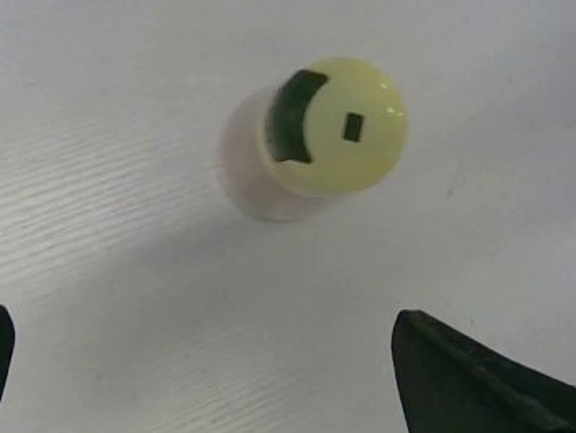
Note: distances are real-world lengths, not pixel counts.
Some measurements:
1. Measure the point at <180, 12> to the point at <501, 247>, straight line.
0.202 metres
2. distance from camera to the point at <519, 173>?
0.348 metres
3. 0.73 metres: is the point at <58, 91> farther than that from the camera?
no
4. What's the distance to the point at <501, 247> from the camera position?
0.346 metres
